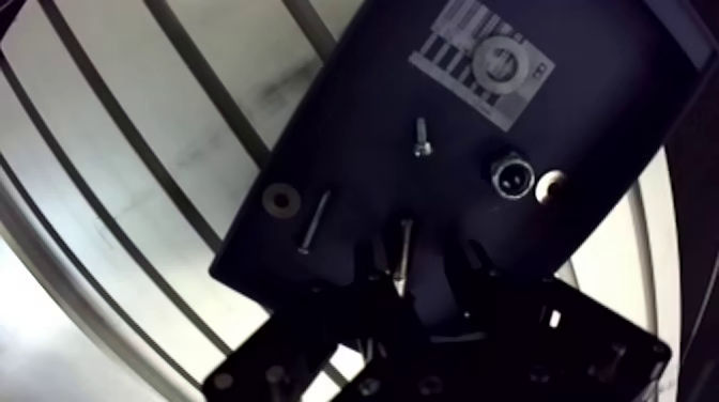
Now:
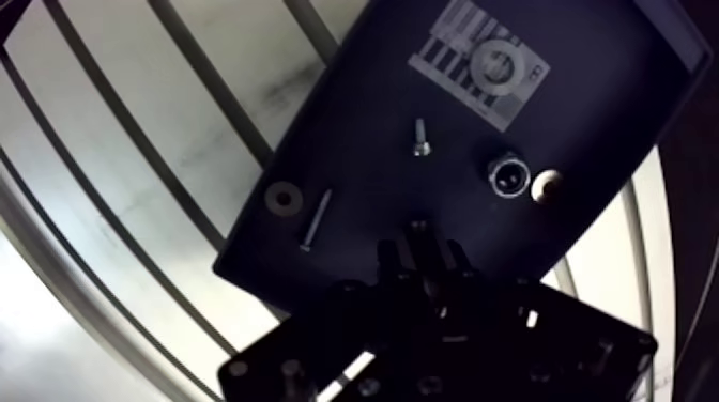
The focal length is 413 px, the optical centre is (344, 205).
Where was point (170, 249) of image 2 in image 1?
[167, 251]
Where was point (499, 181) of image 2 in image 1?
[502, 182]
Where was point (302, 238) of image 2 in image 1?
[300, 241]
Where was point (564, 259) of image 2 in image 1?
[569, 261]
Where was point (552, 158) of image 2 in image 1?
[557, 159]
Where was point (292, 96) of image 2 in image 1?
[290, 95]
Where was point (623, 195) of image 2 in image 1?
[629, 195]
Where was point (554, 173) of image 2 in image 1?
[559, 174]
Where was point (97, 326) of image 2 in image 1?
[95, 328]
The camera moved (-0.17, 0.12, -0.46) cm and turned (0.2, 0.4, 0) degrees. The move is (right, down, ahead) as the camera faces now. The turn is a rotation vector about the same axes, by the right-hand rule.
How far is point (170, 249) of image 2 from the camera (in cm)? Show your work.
Same point in image 1: (167, 251)
Lens distortion: too large to triangulate
Depth by eye ≈ 21.0 cm
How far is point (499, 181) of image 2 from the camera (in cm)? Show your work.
Same point in image 1: (502, 182)
Lens distortion: too large to triangulate
Depth by eye ≈ 16.4 cm
